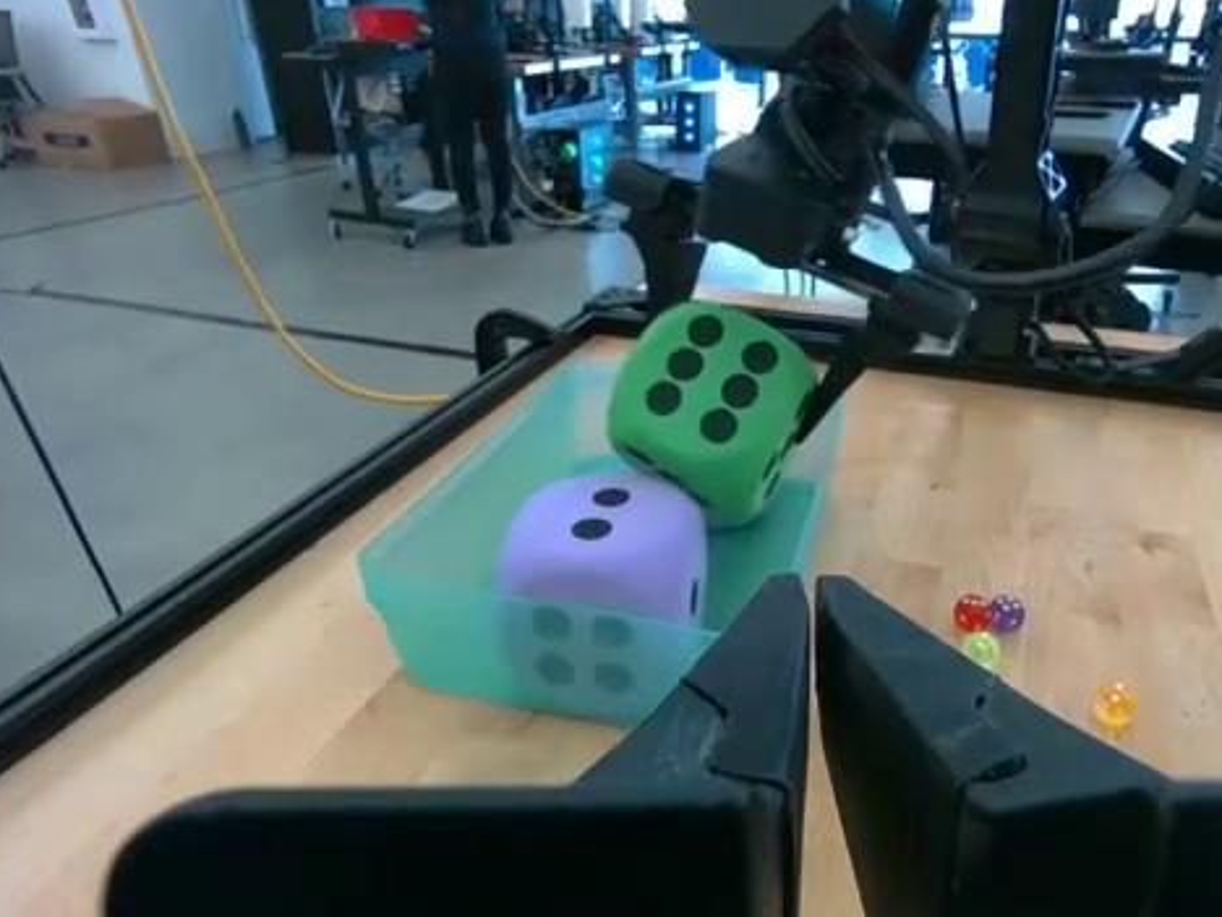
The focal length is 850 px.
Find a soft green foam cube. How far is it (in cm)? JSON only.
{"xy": [708, 411], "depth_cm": 41.2}
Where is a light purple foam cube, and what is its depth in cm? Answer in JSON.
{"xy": [604, 544], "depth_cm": 35.5}
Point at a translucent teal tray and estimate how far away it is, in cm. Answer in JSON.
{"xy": [450, 591], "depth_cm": 33.5}
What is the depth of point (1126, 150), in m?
1.29
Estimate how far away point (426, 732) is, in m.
0.36
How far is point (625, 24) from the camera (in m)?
4.57
